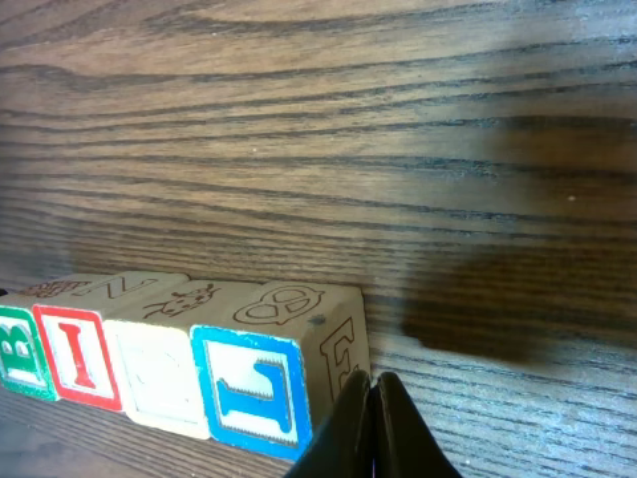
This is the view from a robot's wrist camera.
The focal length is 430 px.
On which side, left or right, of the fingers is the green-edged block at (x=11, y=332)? It's left for the green-edged block at (x=11, y=332).
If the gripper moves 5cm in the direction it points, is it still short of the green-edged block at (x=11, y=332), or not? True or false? False
